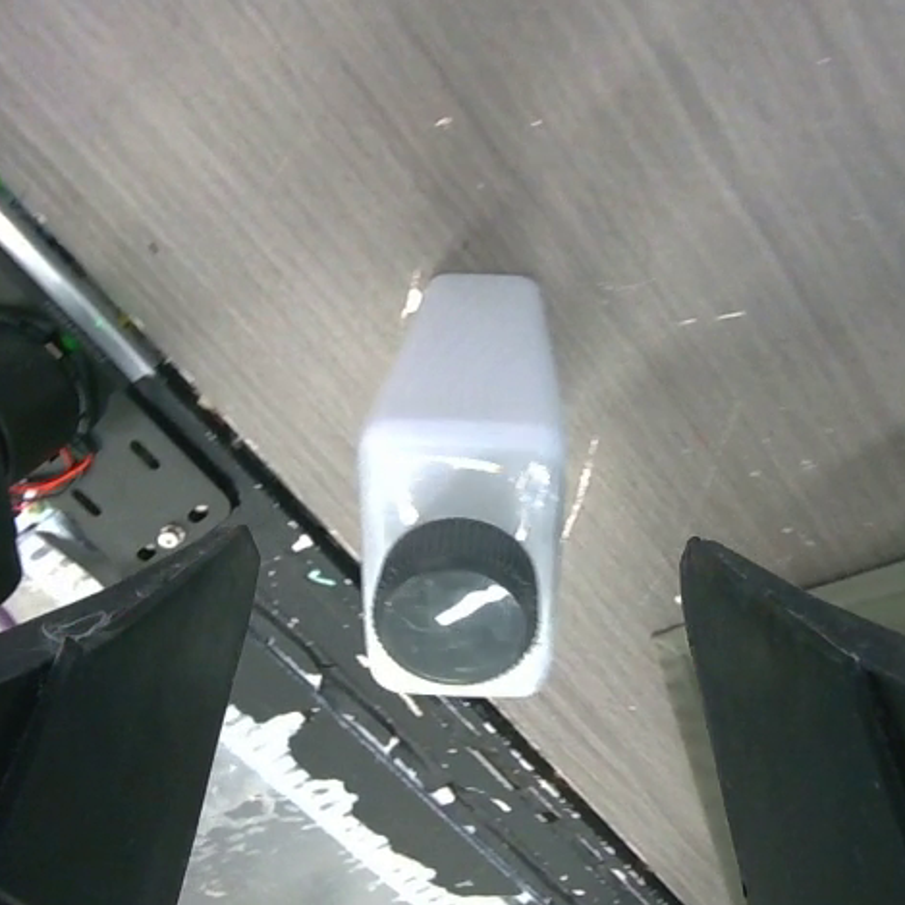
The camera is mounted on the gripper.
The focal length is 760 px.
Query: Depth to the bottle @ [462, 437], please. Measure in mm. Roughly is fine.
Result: about 156 mm
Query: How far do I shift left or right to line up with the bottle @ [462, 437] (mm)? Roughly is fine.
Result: left by 1 mm
